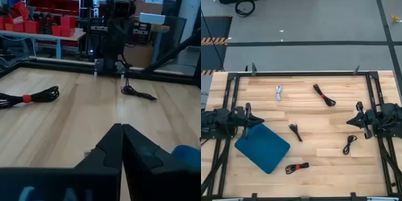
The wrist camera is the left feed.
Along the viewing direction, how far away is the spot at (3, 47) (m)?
That's 3.635 metres.

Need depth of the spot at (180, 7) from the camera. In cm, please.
Around 349.6 centimetres.

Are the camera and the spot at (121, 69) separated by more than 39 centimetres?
yes

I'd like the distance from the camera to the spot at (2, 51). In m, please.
3.778 metres.

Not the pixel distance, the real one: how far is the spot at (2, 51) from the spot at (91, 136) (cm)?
Roughly 407.5 centimetres.

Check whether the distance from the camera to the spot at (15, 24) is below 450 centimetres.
yes

